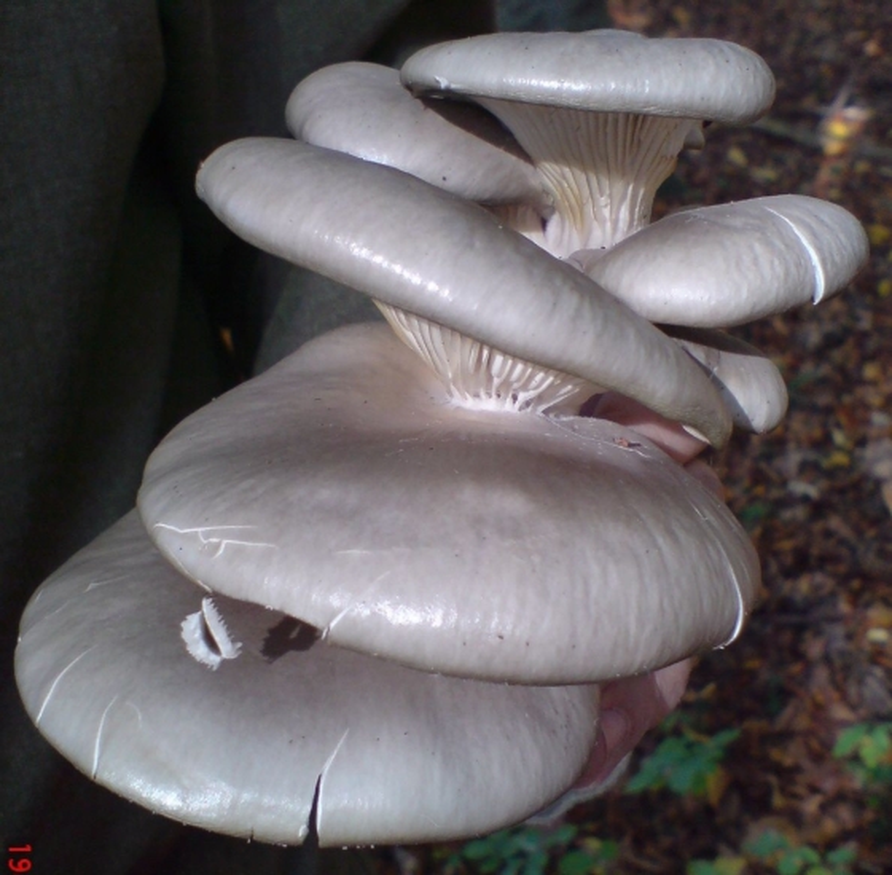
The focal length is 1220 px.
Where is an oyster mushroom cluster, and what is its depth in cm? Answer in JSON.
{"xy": [443, 453], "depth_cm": 28.1}
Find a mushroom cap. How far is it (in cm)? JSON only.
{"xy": [445, 521], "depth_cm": 26.1}
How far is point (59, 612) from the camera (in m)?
0.297
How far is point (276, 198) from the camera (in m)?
0.268
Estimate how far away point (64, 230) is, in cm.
32.8
